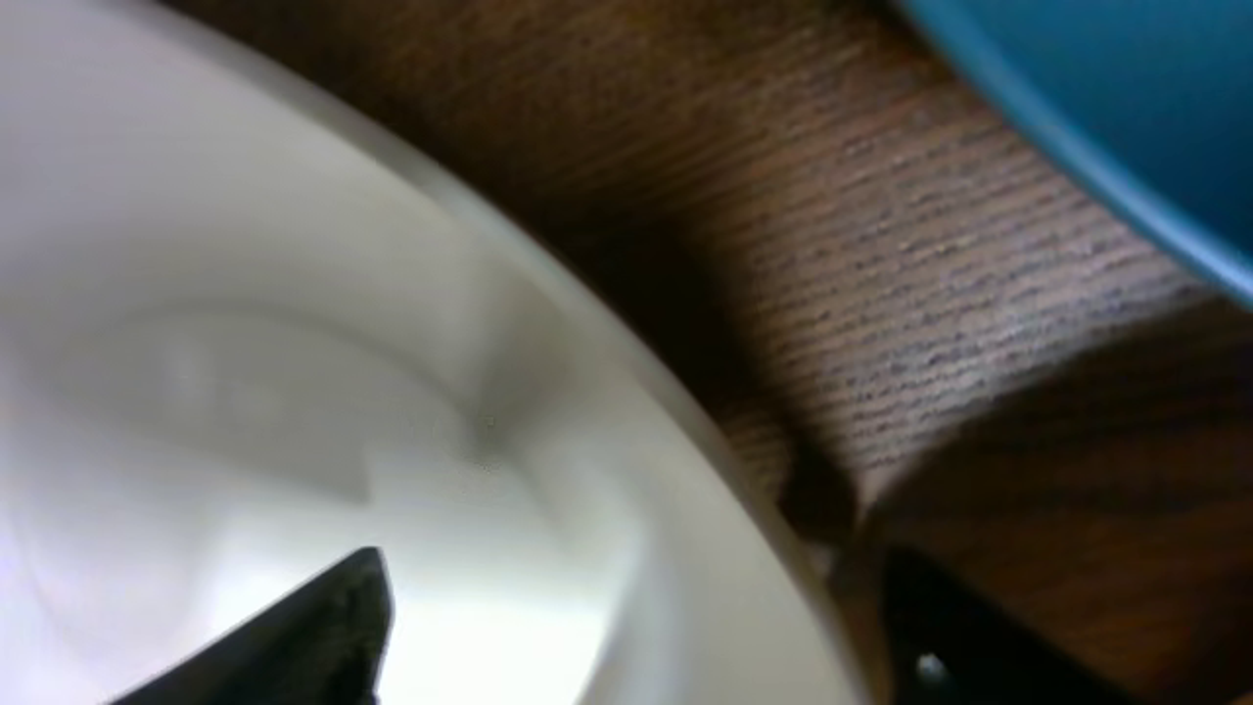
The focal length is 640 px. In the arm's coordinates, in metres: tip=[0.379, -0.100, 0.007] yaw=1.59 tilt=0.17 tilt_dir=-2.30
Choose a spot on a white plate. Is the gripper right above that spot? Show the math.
White plate: pixel (320, 375)
Going straight down, the gripper lands at: (627, 546)
Offset right in the image ≈ -0.050 m
Offset up in the image ≈ 0.027 m
Image right, in the arm's axes = (cos(yaw), sin(yaw)) = (cos(1.59), sin(1.59)) = (-0.019, 1.000)
Image up, in the arm's axes = (-sin(yaw), cos(yaw)) = (-1.000, -0.019)
Move = offset right × image right + offset up × image up = -0.050 × (-0.019, 1.000) + 0.027 × (-1.000, -0.019) = (-0.026, -0.051) m
Goal = tip + move = (0.379, -0.100) + (-0.026, -0.051) = (0.353, -0.151) m
Length of the move = √((-0.026)² + (-0.051)²) = 0.057 m
Lined up (within 0.02 m)? 0.057 ≥ 0.02, so no
